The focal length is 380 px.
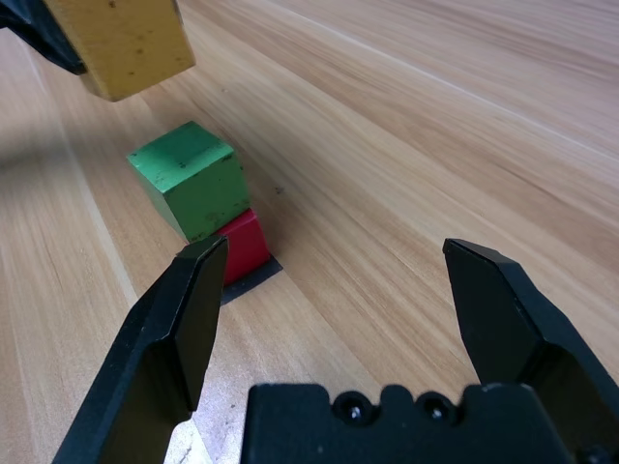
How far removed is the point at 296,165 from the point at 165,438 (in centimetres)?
21.9

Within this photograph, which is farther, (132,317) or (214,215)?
(214,215)

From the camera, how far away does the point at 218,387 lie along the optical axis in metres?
0.181

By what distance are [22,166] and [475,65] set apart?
15.85 inches

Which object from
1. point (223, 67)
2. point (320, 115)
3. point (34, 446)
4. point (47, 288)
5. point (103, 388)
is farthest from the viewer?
point (223, 67)

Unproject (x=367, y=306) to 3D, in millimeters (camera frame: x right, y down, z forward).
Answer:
(33, 40, 199)

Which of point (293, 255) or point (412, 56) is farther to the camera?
point (412, 56)

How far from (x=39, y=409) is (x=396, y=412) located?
0.647 feet

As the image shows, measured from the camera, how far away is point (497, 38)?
14.39 inches

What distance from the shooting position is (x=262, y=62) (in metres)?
0.390

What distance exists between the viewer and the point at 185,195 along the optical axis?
0.172 meters

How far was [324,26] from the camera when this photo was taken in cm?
42.8

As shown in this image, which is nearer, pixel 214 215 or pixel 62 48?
pixel 62 48

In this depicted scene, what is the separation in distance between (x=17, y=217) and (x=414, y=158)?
29.2 centimetres

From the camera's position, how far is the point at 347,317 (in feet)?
0.645

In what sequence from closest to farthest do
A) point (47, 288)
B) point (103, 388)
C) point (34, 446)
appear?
1. point (103, 388)
2. point (34, 446)
3. point (47, 288)

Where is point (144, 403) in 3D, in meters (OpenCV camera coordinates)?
(-0.031, 0.034, 0.074)

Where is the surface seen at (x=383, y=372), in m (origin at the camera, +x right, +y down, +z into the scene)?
(0.036, 0.066, 0.176)

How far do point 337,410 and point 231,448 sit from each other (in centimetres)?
12.6

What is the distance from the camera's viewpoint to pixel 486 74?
0.327 meters

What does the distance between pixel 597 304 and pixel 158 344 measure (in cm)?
20.4

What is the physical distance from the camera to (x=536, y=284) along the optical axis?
196mm

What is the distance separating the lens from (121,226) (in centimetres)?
25.8
